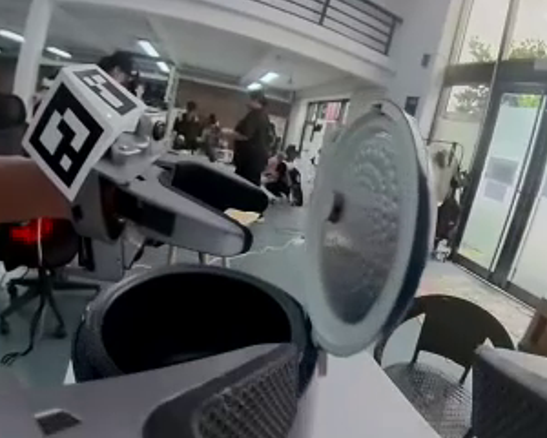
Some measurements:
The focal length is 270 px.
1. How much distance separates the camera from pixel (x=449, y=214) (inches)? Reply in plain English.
From where the picture was taken, pixel (x=449, y=214) is about 127.2 in away.
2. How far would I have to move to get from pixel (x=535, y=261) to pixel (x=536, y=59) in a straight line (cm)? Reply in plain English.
The distance separating pixel (x=535, y=261) and pixel (x=536, y=59) is roughly 275.6 cm.
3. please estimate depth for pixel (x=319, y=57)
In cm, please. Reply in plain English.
The z-distance from the camera to pixel (x=319, y=57) is 468.2 cm.
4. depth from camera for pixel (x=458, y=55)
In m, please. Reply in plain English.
Along the camera's viewing axis, pixel (x=458, y=55) is 3.648 m out.
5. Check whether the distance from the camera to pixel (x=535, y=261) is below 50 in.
no
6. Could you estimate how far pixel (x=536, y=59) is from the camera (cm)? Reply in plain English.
Pixel (x=536, y=59) is at a depth of 219.3 cm.
